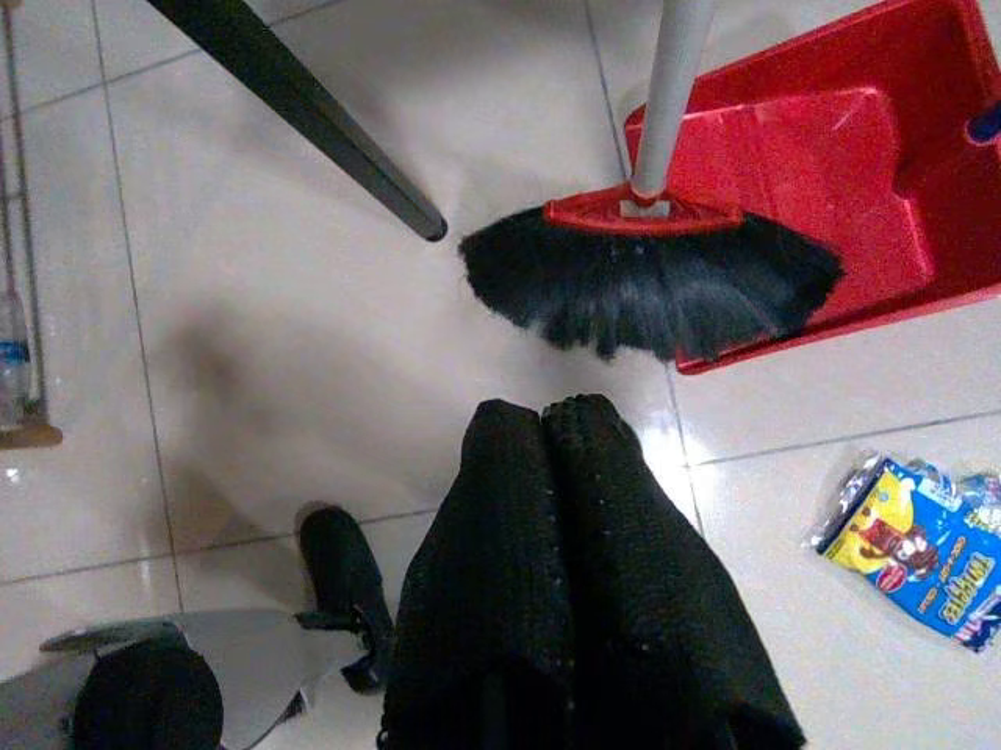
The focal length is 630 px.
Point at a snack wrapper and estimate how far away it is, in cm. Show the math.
Pixel: (925, 547)
Edges: (889, 599), (964, 474)
Span in pixels = √((964 − 889)² + (599 − 474)²) = 146 px
Actual span ≈ 12.7 cm
Depth = focal length × actual span ÷ span in pixels = 630 × 12.7 ÷ 146 = 54.8 cm
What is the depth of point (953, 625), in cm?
53.5
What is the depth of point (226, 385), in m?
0.68
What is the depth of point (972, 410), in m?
0.54
